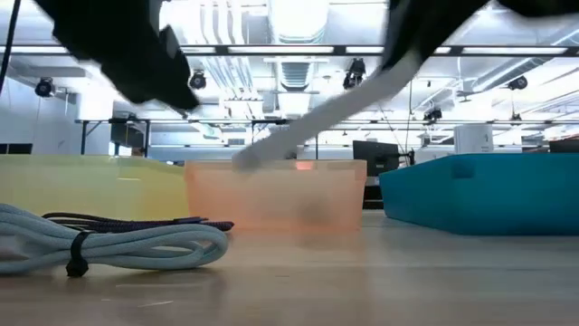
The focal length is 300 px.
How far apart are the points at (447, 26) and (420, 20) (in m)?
0.02
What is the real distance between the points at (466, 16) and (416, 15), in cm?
2.7
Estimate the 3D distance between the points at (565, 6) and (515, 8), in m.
0.03
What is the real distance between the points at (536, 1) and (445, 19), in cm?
10.3
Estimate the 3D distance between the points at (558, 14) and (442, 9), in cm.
9.0
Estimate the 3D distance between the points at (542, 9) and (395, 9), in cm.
11.3
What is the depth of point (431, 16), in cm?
17.7
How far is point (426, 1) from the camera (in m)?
0.16
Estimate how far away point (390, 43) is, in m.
0.18
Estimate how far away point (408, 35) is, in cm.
17.0
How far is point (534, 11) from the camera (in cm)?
20.7
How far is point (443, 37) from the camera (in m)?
0.17
